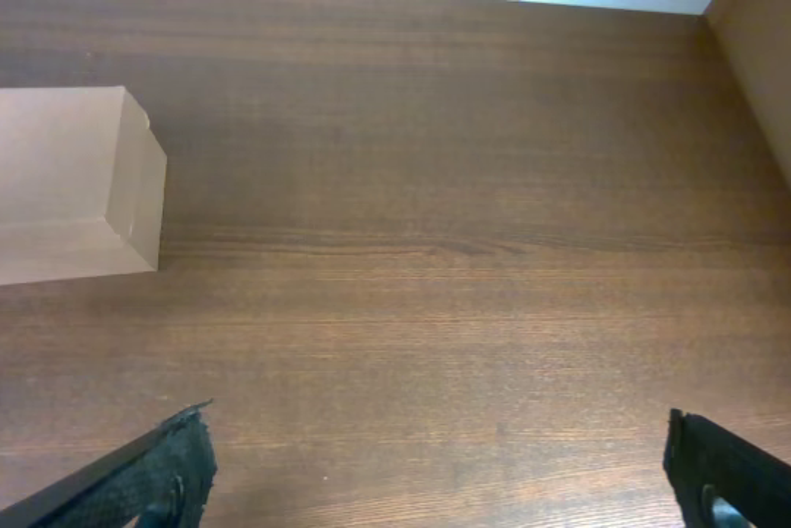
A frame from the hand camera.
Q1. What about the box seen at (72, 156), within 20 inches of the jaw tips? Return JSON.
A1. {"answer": true}

